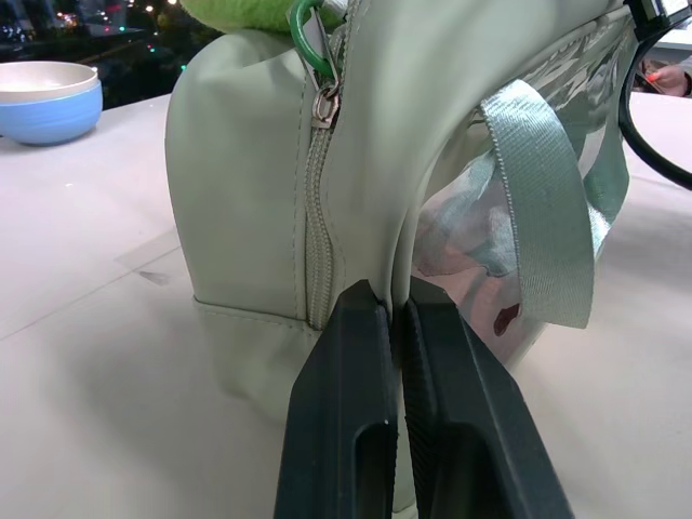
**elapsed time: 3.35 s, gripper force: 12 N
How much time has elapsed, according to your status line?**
3.35 s

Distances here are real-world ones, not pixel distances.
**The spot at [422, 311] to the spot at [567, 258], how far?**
Close to 59 millimetres.

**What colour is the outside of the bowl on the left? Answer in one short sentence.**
The outside of the bowl is mostly blue, with a whitish band at the top.

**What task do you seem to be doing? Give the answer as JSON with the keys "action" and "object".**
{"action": "gripping or handling", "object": "pale green bag"}

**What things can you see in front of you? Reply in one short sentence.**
I can see a bag with a zip and a clear panel, something green and fuzzy on top of it, a bowl, a pale tabletop and my dark gripper jaws.

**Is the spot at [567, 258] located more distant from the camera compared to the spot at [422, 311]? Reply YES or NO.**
YES

